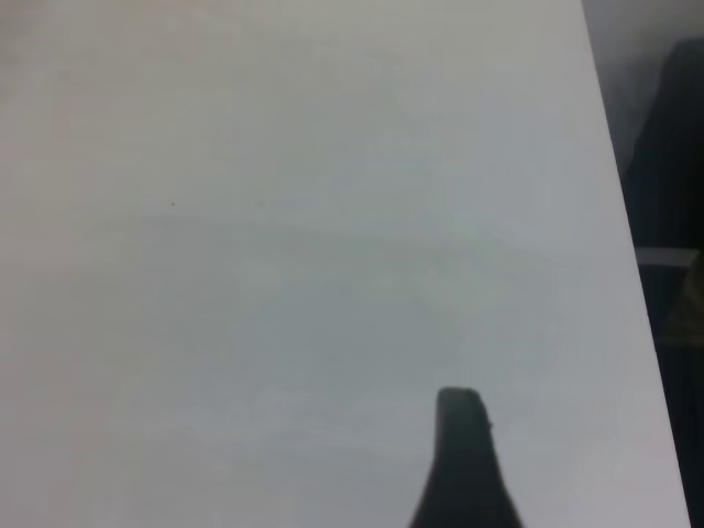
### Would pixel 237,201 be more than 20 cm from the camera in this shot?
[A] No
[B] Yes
[B]

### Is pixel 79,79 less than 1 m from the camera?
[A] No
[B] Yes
[B]

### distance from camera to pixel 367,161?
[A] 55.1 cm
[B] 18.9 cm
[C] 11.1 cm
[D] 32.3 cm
[A]

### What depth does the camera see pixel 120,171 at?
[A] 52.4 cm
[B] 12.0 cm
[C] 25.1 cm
[A]

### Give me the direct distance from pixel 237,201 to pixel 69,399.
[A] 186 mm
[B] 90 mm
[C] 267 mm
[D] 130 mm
[A]

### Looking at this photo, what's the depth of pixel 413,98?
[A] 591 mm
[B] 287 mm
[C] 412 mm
[A]

